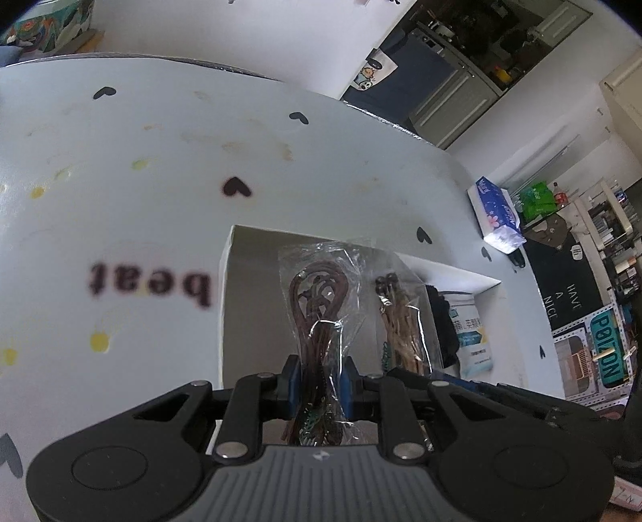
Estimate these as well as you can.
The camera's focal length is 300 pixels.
Kindly provide the distance between the shallow white tray located at (241, 305) and pixel (67, 224). Use inches.
=> 6.2 inches
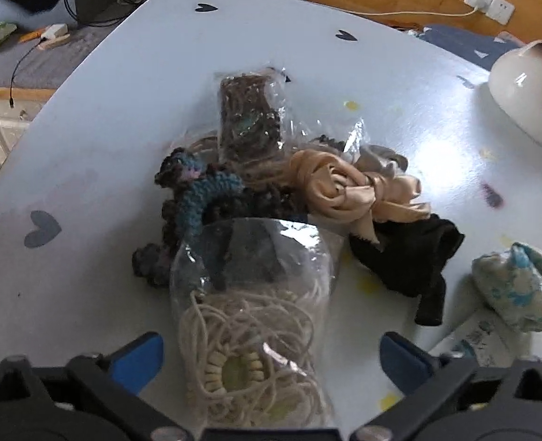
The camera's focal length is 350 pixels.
Kindly provide the distance between the peach scrunchie located at (347, 191) and the floral pouch located at (525, 290). Use inches.
=> 5.2 inches
